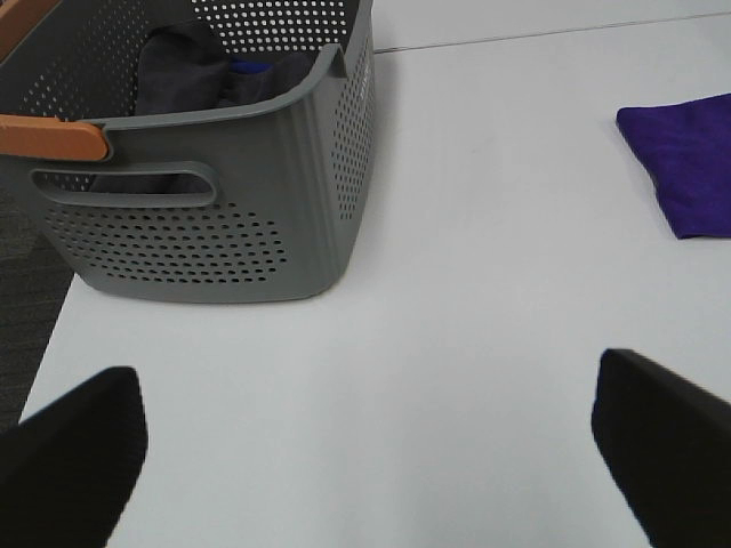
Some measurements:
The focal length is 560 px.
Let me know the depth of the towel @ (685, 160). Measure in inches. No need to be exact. 18 inches.
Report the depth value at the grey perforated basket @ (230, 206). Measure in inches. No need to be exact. 13 inches.
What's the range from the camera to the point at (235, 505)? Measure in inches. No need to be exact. 13 inches.
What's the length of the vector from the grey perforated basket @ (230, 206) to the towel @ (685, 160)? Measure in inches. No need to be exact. 14 inches.
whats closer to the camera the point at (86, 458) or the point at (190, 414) The point at (86, 458).
